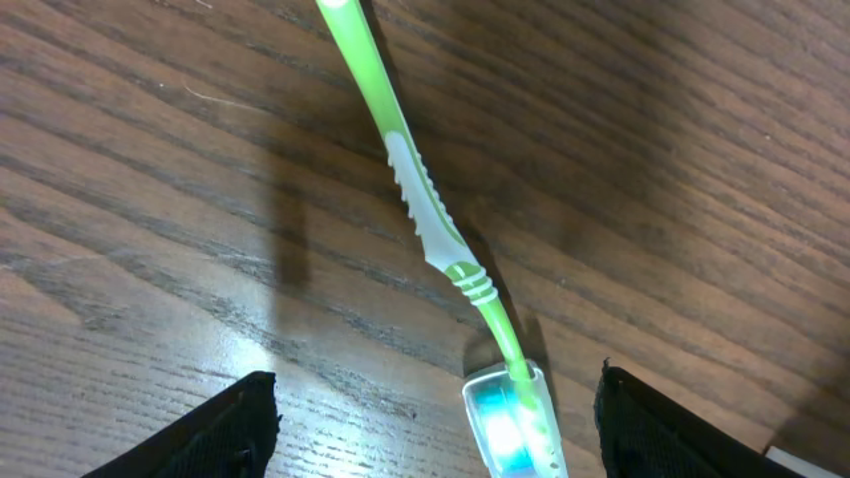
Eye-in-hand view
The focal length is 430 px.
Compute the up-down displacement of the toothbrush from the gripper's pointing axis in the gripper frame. 15 millimeters up
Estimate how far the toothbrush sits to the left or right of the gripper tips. 7 millimeters to the right
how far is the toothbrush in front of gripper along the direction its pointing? 35 millimeters
